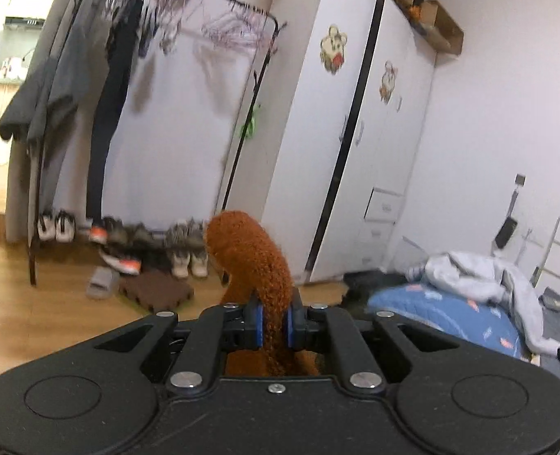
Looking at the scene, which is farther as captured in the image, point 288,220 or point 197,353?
point 288,220

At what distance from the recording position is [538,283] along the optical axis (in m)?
1.22

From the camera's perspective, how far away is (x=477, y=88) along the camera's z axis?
1.58 meters

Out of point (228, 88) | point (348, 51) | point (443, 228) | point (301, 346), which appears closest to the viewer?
point (301, 346)

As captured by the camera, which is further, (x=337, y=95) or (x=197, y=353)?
(x=337, y=95)

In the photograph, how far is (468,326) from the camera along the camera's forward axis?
62.0cm

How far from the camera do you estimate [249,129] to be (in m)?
1.54

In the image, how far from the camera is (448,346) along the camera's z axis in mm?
75

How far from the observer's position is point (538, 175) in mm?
1300

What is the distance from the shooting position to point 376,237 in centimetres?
202.1

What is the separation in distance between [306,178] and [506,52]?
1645 millimetres

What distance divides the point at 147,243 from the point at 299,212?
780 mm

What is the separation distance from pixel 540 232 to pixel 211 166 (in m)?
1.96

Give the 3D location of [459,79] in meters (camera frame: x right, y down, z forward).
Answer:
(1.241, -1.008, 1.676)

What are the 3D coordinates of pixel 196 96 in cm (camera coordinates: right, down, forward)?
(-45.2, -70.8, 153.1)

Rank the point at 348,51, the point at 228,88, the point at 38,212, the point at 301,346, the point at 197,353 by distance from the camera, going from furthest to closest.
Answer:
the point at 228,88
the point at 348,51
the point at 38,212
the point at 301,346
the point at 197,353

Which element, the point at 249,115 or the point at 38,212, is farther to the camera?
the point at 249,115

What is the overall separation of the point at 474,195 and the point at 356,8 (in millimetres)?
1309

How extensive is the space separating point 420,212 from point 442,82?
95.5 cm

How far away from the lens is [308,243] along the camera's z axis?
169.3cm

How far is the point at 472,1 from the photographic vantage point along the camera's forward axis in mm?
1462

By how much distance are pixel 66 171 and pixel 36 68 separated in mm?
561

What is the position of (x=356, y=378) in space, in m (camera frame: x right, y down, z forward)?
(0.017, 0.035, 0.064)
